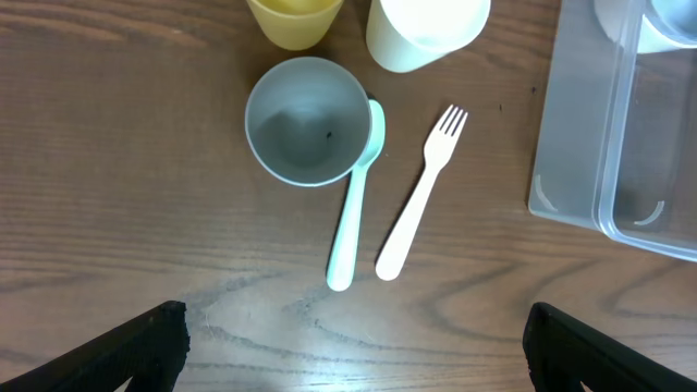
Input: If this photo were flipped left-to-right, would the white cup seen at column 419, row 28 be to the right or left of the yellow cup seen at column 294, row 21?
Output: left
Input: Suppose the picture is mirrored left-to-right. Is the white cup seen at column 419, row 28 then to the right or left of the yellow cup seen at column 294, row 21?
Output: left
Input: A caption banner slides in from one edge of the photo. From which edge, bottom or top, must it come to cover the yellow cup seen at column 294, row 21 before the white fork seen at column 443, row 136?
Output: top
